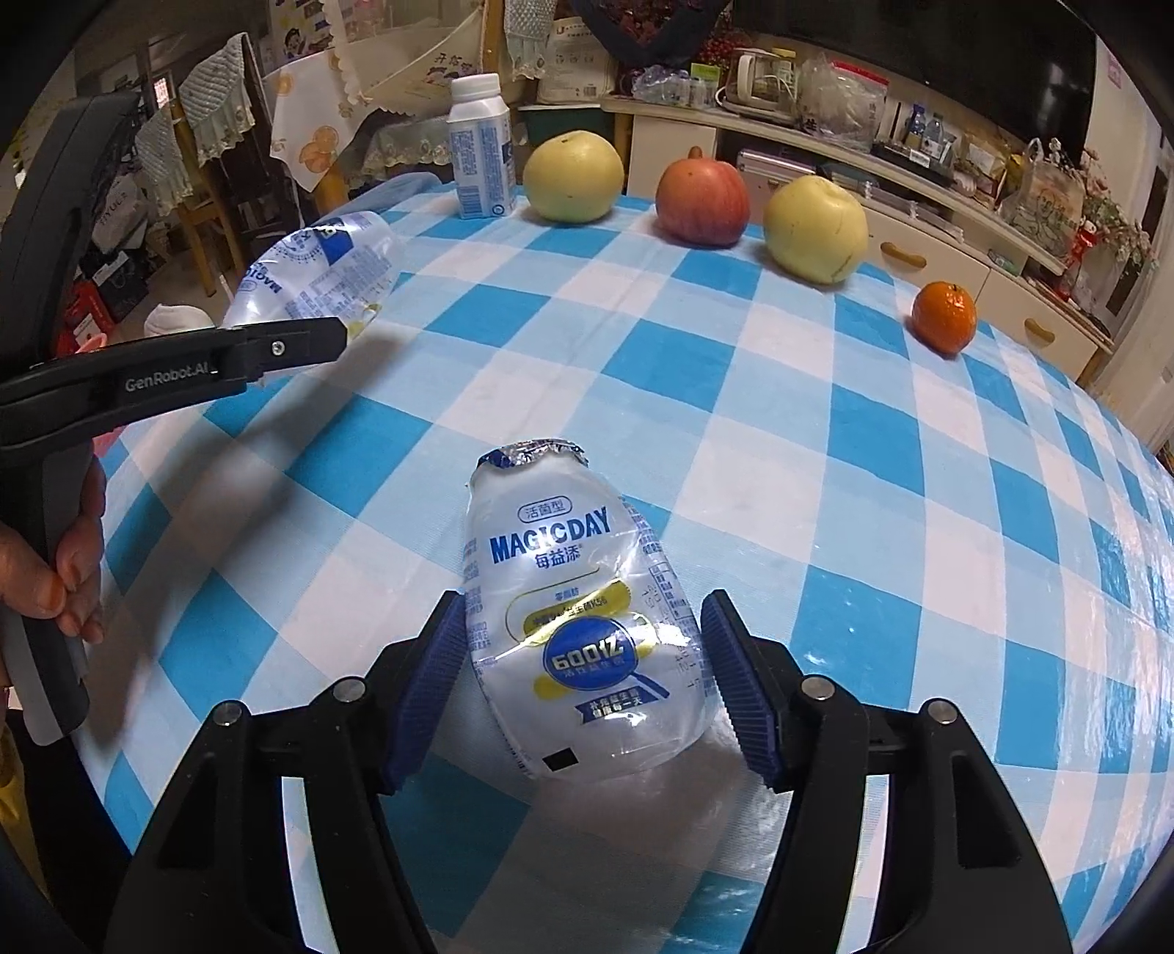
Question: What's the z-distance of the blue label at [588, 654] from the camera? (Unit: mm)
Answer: 98 mm

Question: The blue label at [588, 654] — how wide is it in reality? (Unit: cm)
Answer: 2 cm

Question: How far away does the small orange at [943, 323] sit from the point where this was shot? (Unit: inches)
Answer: 9 in

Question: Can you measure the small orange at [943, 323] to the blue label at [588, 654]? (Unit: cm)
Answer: 31 cm

